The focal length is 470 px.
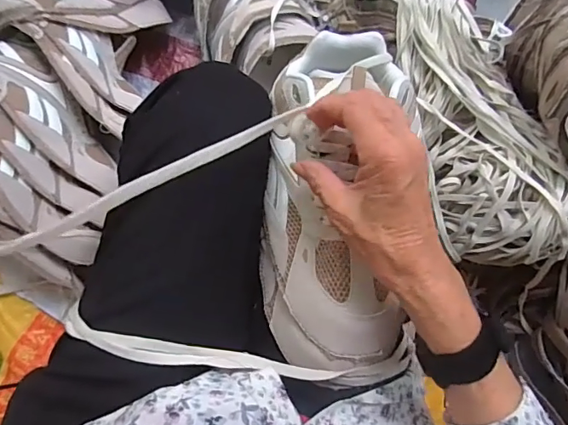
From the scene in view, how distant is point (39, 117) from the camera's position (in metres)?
0.644

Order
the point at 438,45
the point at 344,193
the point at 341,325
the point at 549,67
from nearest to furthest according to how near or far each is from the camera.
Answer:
the point at 344,193
the point at 341,325
the point at 549,67
the point at 438,45

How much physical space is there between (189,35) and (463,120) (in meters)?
0.491

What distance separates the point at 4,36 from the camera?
0.674 m

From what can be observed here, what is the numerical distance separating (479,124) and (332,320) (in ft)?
1.250

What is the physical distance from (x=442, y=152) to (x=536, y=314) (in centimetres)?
31.1

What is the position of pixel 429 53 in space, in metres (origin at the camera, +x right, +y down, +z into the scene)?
(0.192, -0.209, 0.609)

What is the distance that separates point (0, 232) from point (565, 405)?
2.722 feet

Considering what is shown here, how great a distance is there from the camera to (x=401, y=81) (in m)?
0.388

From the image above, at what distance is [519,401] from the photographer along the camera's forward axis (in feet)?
0.975

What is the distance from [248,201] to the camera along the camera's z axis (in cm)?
41.9

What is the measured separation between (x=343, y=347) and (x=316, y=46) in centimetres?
26.5

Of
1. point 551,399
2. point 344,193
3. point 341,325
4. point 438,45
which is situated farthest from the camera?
point 551,399

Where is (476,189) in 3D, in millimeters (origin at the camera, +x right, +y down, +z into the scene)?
(235, -29, 563)

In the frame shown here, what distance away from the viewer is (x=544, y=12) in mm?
655

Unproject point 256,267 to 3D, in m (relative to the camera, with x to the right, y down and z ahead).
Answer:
(-0.025, 0.051, 0.440)

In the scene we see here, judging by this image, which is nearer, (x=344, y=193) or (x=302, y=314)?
(x=344, y=193)

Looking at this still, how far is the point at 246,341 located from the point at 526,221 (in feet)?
1.155

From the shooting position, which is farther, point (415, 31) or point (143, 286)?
point (415, 31)

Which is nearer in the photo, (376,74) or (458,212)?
(376,74)

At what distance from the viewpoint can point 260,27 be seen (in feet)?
2.159

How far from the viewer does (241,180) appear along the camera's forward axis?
16.28 inches

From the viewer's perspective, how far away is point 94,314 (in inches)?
14.64
